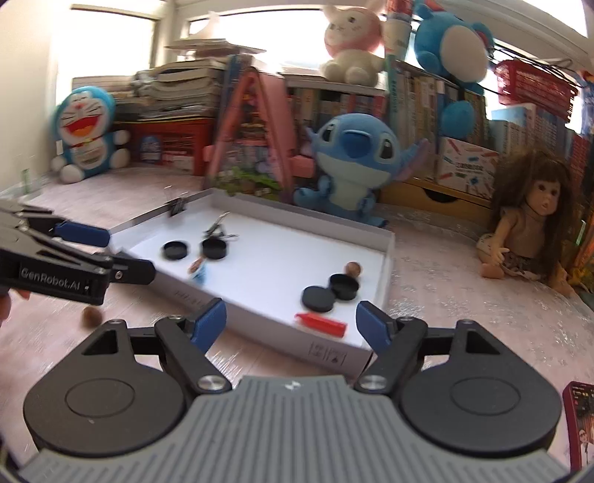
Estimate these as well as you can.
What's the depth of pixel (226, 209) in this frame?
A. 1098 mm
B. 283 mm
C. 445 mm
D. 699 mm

C

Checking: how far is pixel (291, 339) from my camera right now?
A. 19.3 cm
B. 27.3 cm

A

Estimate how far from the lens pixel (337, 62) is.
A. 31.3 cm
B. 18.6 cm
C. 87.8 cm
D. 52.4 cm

D

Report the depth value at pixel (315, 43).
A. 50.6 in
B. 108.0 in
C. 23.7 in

C

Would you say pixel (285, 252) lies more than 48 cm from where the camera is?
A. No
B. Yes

A

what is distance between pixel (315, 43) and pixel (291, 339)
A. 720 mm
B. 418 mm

A

